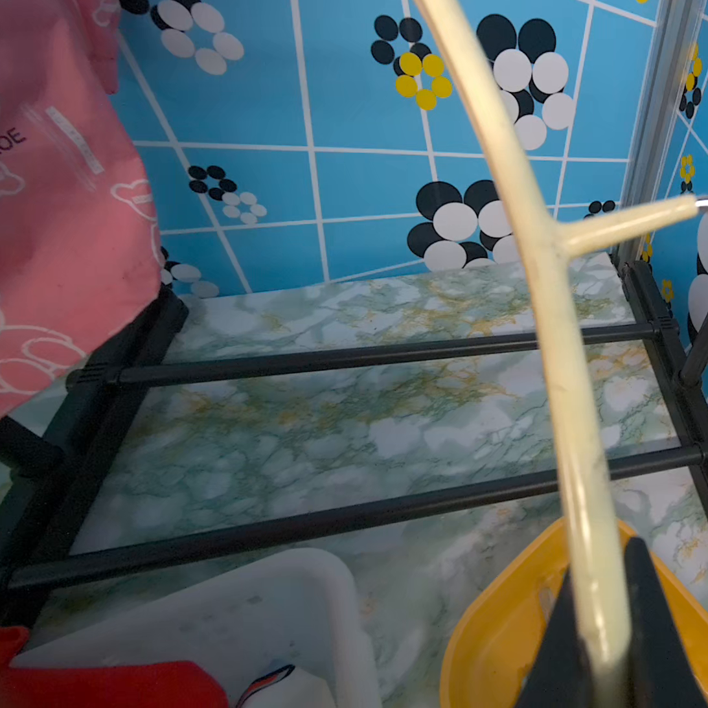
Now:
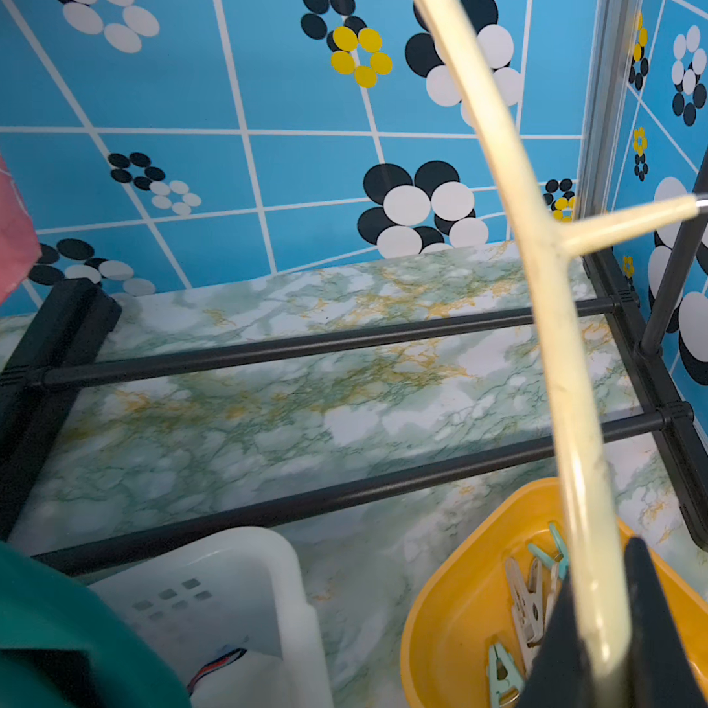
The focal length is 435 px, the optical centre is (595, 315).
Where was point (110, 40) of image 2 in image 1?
[199, 63]
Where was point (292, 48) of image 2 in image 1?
[361, 72]
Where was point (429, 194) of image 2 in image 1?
[476, 212]
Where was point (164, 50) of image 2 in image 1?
[246, 73]
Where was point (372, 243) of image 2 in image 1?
[420, 256]
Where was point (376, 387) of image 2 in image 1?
[419, 400]
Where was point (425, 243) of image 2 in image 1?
[469, 257]
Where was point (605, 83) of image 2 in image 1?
[656, 110]
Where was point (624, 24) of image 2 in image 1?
[678, 53]
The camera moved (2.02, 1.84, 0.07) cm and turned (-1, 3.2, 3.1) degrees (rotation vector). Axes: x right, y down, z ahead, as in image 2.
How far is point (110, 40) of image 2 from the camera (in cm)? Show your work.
In image 1: (199, 63)
Lens distortion: small, but non-square pixels can throw off triangulation
Depth ~ 36.3 cm
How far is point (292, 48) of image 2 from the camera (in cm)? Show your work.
In image 1: (361, 72)
Lens distortion: small, but non-square pixels can throw off triangulation
Depth ~ 41.6 cm
